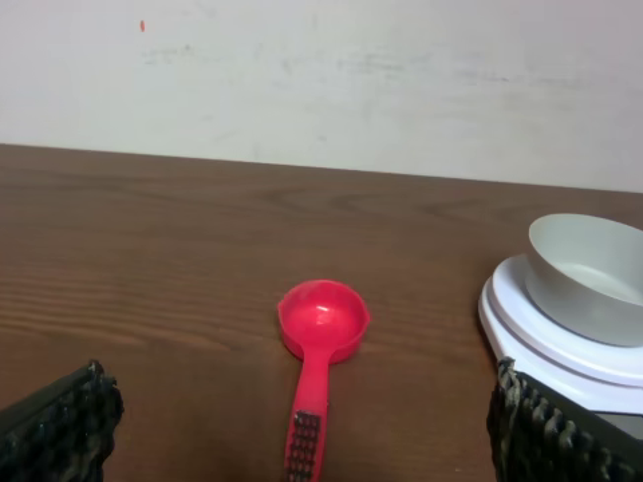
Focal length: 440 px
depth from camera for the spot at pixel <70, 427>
8.3 centimetres

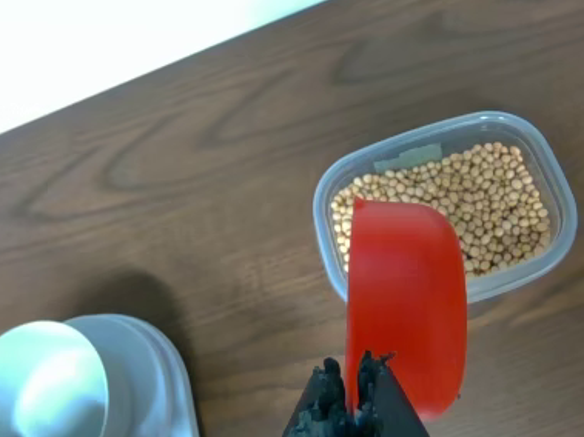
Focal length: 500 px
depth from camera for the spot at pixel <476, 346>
34.5 centimetres

